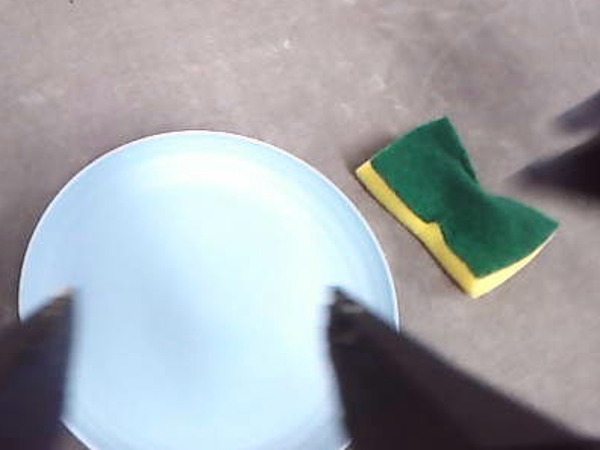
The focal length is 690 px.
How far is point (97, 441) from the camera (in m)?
0.323
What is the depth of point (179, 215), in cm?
40.7
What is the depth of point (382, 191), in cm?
43.2
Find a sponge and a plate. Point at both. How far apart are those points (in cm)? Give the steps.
Sponge: pixel (484, 235), depth ≈ 39.9 cm
Plate: pixel (200, 243), depth ≈ 40.1 cm
Difference across the image ≈ 16.4 cm
Depth difference = 40.1 - 39.9 = 0.2 cm
Straight-line distance = √(difference across the image² + depth difference²) = √(16.4² + 0.2²) = 16.4 cm
